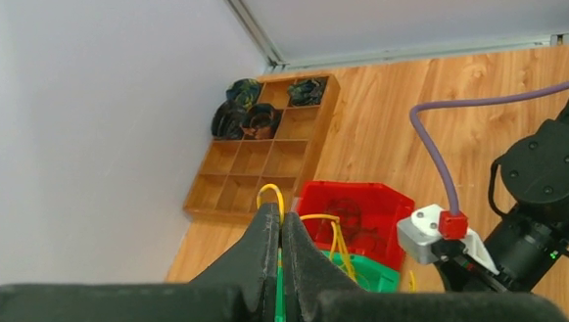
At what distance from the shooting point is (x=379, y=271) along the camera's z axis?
61.0 cm

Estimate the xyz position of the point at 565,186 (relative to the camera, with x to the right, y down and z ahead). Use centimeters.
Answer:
(20.5, 1.9, 30.7)

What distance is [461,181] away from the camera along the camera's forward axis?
68.0 centimetres

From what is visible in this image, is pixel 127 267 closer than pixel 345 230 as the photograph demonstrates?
No

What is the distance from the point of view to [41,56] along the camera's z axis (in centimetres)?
65.2

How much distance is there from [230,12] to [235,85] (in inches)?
6.92

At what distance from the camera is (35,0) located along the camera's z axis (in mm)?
641

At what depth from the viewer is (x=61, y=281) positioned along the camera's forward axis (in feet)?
2.26

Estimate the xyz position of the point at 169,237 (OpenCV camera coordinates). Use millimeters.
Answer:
(-240, 160, 881)

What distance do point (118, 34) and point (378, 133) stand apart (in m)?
0.52

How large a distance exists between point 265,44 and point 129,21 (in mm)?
395

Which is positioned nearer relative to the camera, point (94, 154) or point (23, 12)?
point (23, 12)

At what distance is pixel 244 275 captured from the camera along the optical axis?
0.09 meters

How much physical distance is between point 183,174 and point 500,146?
613 mm

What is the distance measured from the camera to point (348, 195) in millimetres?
710

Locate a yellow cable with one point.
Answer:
(271, 187)

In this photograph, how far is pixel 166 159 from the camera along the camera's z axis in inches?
34.21

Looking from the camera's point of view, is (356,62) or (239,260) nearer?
(239,260)
